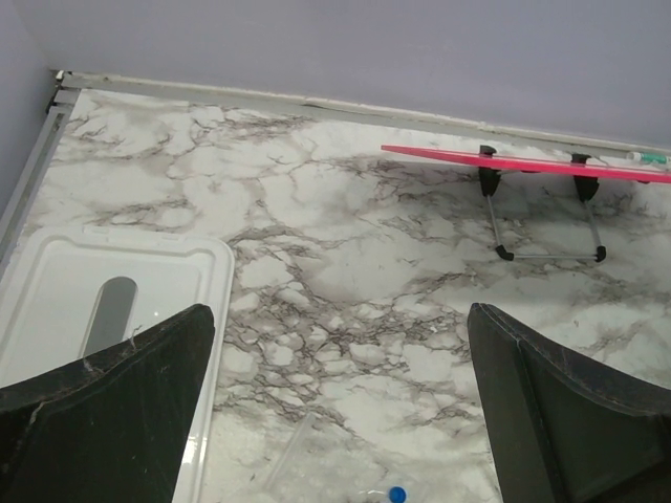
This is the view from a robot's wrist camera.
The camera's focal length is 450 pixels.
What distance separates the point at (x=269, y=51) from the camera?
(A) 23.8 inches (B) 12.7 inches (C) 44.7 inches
A
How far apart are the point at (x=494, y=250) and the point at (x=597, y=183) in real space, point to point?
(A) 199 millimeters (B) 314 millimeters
A
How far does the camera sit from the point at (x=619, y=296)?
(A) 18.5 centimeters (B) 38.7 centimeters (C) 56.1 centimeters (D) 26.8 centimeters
C
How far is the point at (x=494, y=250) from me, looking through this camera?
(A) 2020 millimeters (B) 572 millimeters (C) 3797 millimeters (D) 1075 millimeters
B
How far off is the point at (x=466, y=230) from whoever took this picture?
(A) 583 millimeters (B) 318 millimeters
A
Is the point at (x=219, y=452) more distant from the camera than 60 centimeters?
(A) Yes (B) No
B
